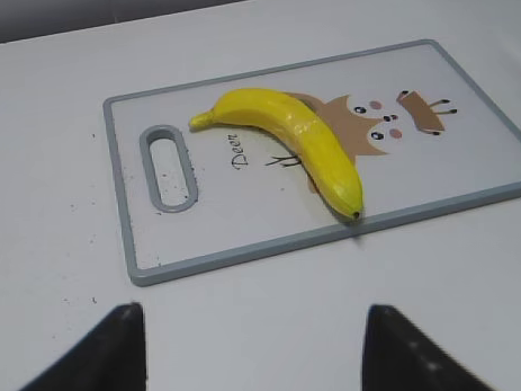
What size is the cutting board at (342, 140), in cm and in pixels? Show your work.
Actual span ≈ 35.6 cm
Edge pixels: (118, 194), (493, 104)
Span in pixels = sqrt((493 - 118)^2 + (194 - 104)^2) = 386 px
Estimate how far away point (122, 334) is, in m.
0.101
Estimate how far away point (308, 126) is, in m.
0.462
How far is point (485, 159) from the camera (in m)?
0.479
